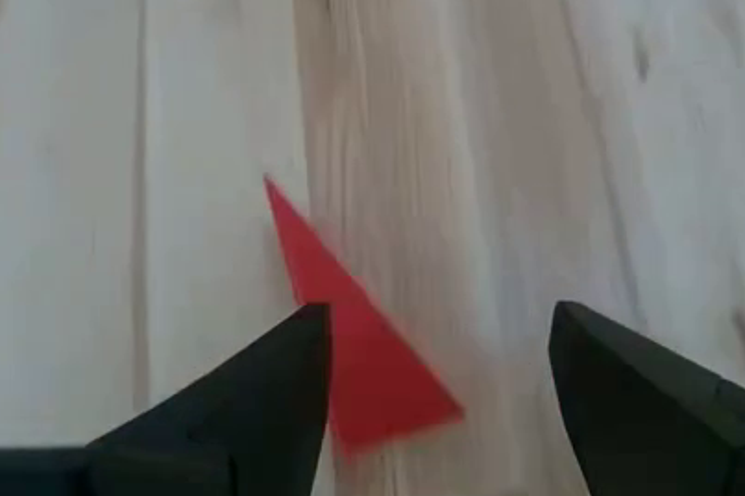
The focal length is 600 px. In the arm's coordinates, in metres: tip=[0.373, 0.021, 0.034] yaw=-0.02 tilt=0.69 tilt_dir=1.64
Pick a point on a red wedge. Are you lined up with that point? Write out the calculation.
Red wedge: pixel (354, 345)
Going straight down, the gripper lands at: (444, 356)
Gap right in the picture ≈ -0.021 m
Gap up in the picture ≈ 0.003 m
Picture right, in the arm's axes = (cos(yaw), sin(yaw)) = (cos(-0.02), sin(-0.02)) = (1.000, -0.020)
Picture up, in the arm's axes = (-sin(yaw), cos(yaw)) = (0.020, 1.000)
Move = gap right × picture right + gap up × picture up = -0.021 × (1.000, -0.020) + 0.003 × (0.020, 1.000) = (-0.021, 0.003) m
Goal = tip + move = (0.373, 0.021) + (-0.021, 0.003) = (0.352, 0.024) m
Length of the move = √((-0.021)² + 0.003²) = 0.021 m
Lined up (within 0.02 m)? 0.021 ≥ 0.02, so no
